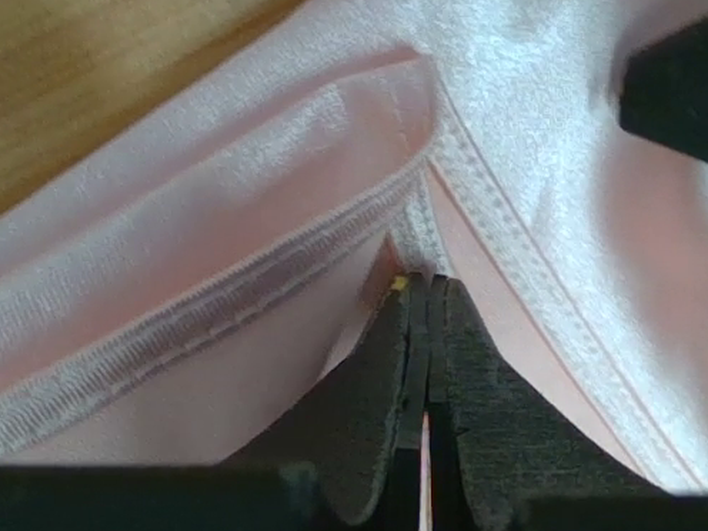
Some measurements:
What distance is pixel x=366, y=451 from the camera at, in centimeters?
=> 8.3 centimeters.
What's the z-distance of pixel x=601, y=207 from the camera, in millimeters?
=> 155 millimeters.
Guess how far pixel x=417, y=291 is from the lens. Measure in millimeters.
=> 139 millimeters.
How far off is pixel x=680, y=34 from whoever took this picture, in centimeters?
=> 12.8 centimeters.
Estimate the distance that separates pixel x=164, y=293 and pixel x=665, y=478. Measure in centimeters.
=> 10.3 centimeters.
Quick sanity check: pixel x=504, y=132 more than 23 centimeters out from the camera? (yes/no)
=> No.
